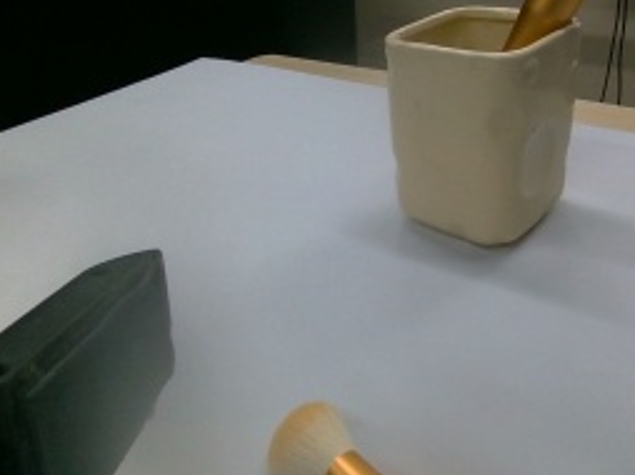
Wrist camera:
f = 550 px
Is the cream square cup lost if only the left half of the frame is kept?
yes

If a grasp were aimed at the exact centre of this view, on which side of the cream square cup would the gripper close, left or right?
left

